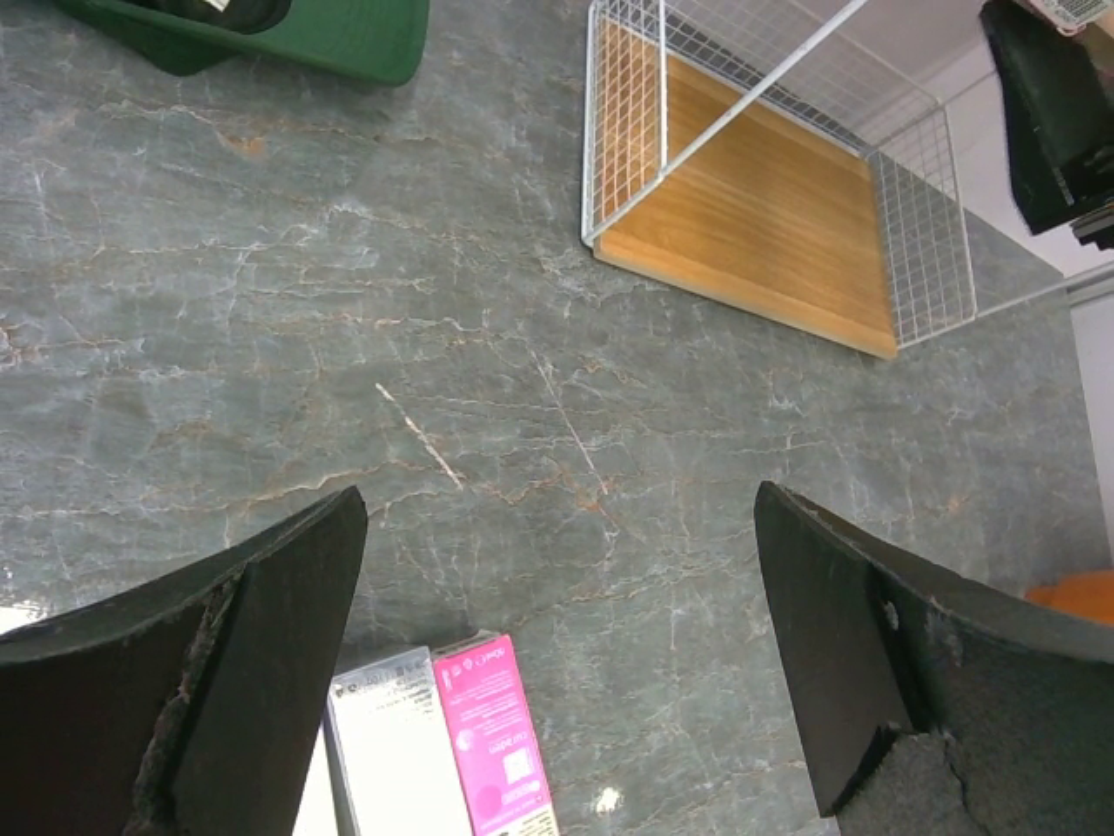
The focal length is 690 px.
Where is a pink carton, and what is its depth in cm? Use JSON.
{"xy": [496, 753], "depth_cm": 29.2}
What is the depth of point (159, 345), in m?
0.295
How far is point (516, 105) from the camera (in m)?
0.430
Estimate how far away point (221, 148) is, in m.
0.330
